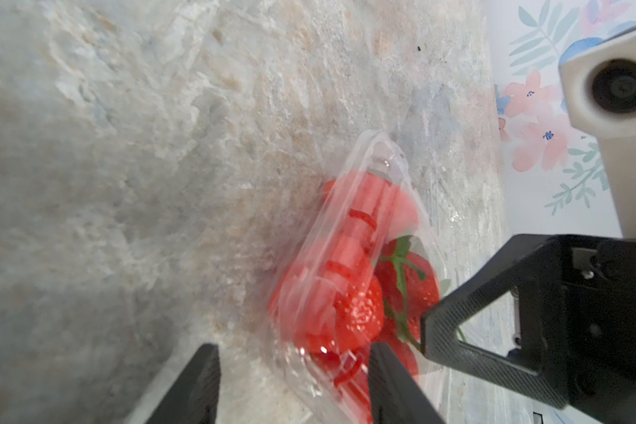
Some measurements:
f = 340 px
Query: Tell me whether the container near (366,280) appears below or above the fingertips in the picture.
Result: above
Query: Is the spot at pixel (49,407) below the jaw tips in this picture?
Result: yes
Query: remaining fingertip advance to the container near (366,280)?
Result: around 2.8 cm
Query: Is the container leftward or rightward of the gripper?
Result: right
